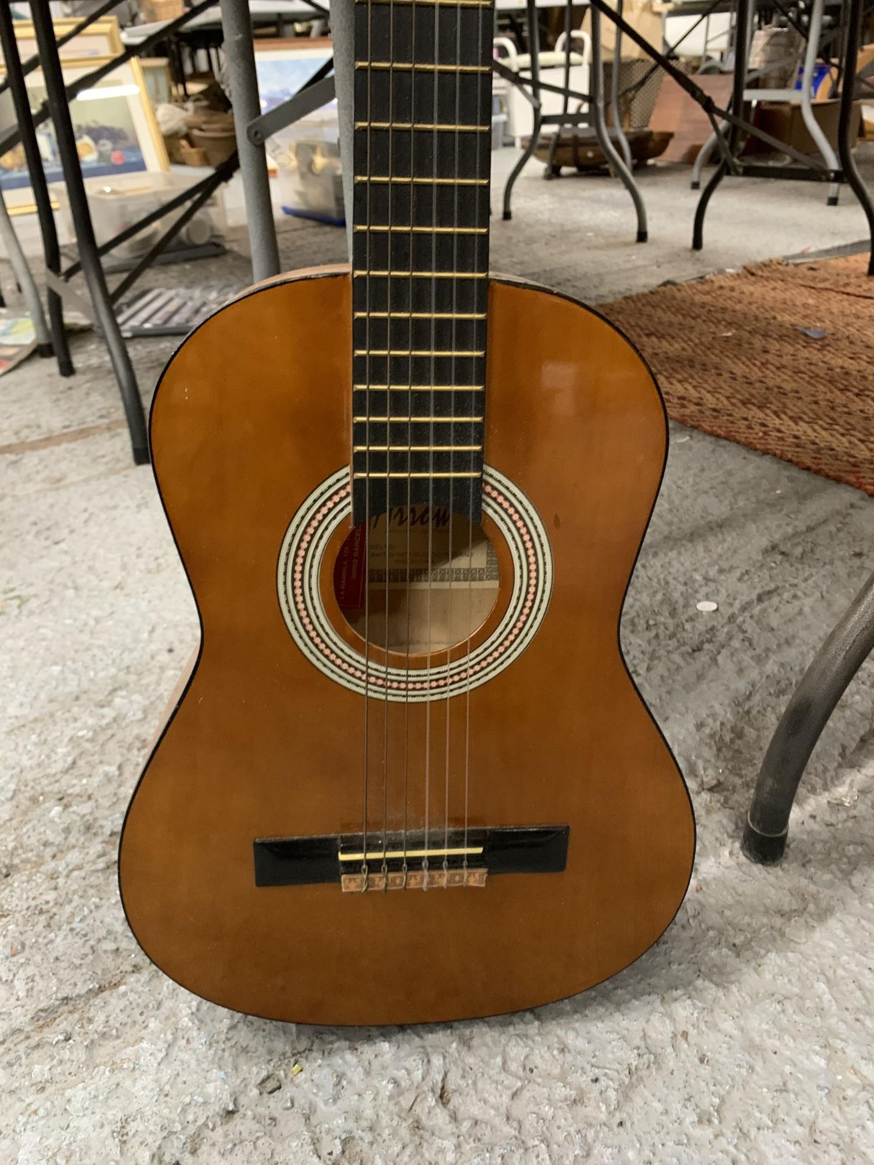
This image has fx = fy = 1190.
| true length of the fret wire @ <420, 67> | 6 centimetres |
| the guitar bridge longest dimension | 16 centimetres |
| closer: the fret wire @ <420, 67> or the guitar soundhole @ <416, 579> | The fret wire |
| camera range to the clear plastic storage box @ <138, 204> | 206 centimetres |
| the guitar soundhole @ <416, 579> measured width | 9 centimetres |
